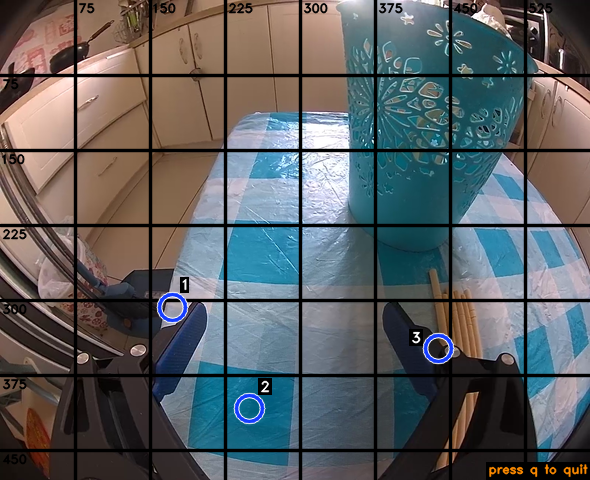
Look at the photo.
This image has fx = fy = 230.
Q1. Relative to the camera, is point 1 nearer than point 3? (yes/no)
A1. no

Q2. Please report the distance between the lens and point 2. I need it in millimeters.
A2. around 94 millimetres

